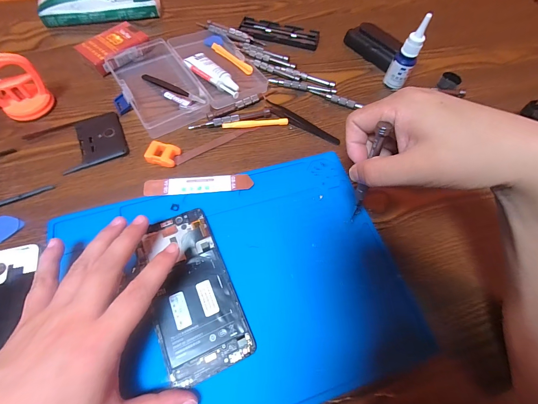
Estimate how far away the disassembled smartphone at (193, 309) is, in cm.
25.0
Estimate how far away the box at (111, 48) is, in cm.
39.1
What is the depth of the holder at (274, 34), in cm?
43.6
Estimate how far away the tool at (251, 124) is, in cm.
35.0
